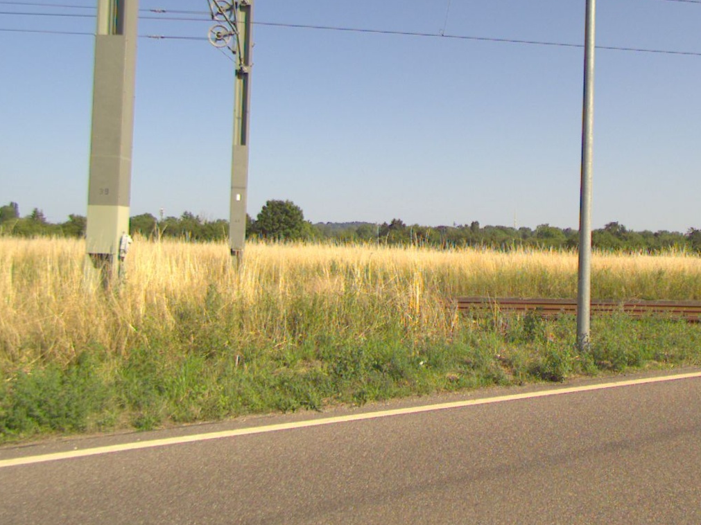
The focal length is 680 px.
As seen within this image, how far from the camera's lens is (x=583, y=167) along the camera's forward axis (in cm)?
776

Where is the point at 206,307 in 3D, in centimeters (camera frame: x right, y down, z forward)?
(-139, 42, 693)

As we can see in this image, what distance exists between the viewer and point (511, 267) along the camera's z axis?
16.9 metres

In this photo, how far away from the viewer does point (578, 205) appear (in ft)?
25.5

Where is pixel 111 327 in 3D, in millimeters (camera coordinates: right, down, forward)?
(-2328, 604, 7047)

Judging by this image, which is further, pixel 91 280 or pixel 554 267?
pixel 554 267

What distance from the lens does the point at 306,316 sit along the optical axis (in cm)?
757

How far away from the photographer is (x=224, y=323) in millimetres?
7312

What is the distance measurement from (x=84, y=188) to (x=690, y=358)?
287 inches

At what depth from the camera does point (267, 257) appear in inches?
681

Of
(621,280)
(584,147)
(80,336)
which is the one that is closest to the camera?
(80,336)

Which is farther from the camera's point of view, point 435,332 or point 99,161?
point 99,161

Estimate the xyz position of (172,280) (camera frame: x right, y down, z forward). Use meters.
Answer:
(-2.11, 0.19, 8.45)

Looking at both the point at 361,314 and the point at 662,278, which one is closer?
the point at 361,314

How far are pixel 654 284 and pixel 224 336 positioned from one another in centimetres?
1321

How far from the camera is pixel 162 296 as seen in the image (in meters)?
7.46

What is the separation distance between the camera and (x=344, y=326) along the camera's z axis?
7.71m

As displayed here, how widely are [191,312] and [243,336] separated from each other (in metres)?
0.68

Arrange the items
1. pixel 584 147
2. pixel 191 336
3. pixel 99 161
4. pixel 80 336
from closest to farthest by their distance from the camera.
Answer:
pixel 80 336
pixel 191 336
pixel 584 147
pixel 99 161

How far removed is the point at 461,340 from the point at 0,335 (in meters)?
4.46

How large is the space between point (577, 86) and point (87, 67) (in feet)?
18.9

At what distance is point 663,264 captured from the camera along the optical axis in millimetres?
17809

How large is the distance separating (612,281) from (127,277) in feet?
42.5
